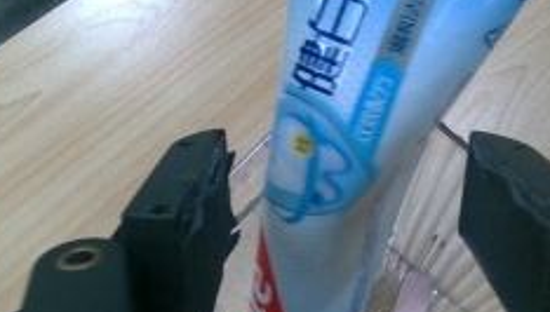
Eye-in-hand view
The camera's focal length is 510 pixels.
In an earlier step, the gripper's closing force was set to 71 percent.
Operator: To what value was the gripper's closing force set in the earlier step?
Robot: The gripper's closing force was set to 71 percent.
Operator: How far does the spot at pixel (356, 48) lie from the point of view of this shot? [cm] Round it.
Robot: 10
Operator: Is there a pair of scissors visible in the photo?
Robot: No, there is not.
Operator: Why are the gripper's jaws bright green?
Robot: The gripper's jaws are not bright green; they are black.
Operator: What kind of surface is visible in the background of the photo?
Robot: The background shows a light-coloured surface with a wood-grain pattern.
